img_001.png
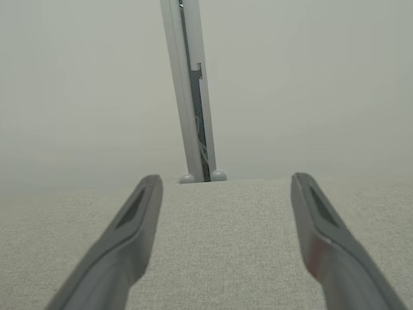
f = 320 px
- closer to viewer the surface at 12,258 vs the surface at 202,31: surface at 12,258
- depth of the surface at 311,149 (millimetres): 744
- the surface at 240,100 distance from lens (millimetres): 713
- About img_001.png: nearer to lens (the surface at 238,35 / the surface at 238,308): surface at 238,308
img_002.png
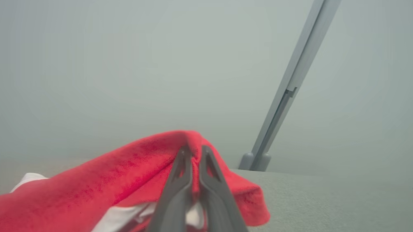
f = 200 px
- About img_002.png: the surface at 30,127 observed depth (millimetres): 548
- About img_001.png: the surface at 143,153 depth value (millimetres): 771
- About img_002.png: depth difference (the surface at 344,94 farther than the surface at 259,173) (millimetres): 257
